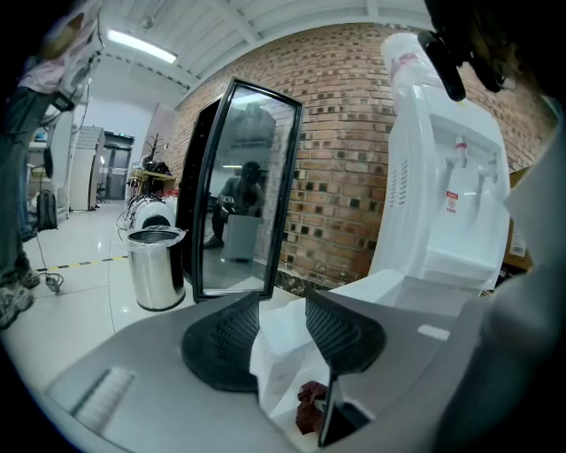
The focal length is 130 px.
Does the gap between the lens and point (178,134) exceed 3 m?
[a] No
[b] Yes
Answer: a
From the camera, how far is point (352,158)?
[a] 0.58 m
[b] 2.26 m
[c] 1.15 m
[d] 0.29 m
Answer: a
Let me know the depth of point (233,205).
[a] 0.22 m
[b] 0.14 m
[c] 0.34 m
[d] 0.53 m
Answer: d
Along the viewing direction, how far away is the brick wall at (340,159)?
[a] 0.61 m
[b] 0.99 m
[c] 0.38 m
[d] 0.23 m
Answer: a
